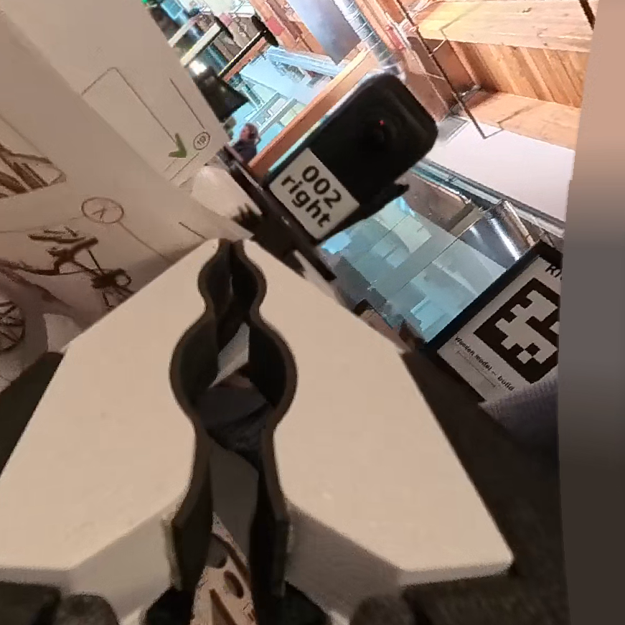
How far is the surface at (282, 545) away from the surface at (26, 435)?
3.8 centimetres

How far does the camera sit from the surface at (529, 604)?
6.5 centimetres

How far away from the viewer does the surface at (129, 576) sit?
6.5 centimetres

